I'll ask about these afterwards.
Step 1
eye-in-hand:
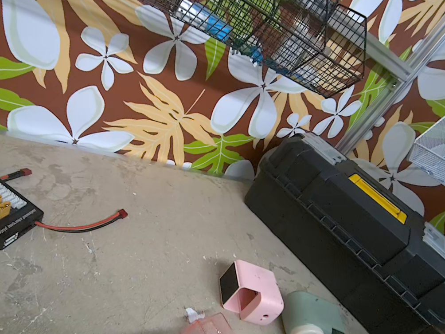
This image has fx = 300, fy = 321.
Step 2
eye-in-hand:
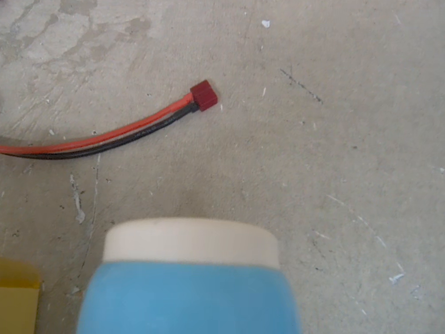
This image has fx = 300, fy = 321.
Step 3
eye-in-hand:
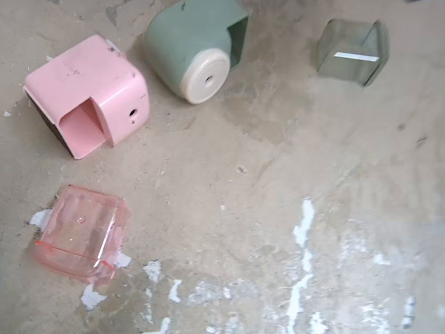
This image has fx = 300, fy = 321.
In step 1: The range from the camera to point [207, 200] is 63.8 cm.
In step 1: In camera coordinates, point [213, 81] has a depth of 63.3 cm.
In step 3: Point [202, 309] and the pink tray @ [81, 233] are 11.1 cm apart.
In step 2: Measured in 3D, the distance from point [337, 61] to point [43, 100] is 17.5 cm.
